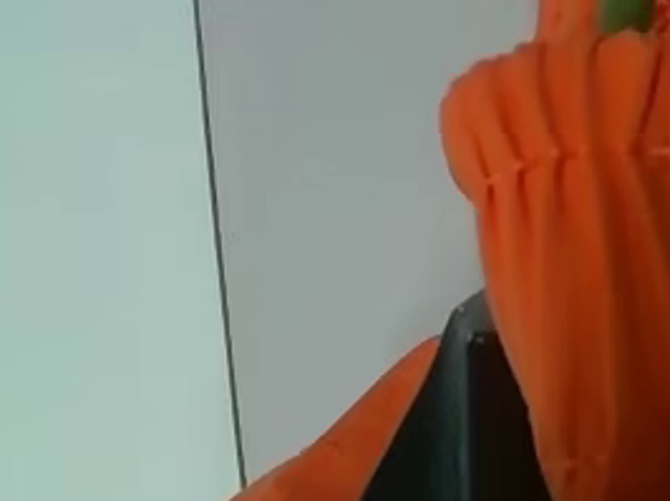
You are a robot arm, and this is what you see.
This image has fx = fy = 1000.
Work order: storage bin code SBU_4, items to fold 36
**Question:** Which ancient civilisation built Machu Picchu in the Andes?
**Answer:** Machu Picchu was built by the Inca.

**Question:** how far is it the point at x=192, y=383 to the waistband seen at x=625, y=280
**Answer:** about 10.8 inches

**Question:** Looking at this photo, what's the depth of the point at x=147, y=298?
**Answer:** about 13.7 inches

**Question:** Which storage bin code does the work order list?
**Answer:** The work order lists storage bin code SBU_4.

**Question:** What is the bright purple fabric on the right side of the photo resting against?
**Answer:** The fabric on the right is orange, not purple, and it lies against a dark gripper part.

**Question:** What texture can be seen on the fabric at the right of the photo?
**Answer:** The fabric is gathered into pleats and folds that run mostly up and down.

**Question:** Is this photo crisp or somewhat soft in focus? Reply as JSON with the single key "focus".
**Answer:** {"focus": "somewhat soft"}

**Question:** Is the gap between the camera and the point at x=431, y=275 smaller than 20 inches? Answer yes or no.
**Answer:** yes

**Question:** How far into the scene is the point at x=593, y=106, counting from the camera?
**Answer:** about 2.4 inches

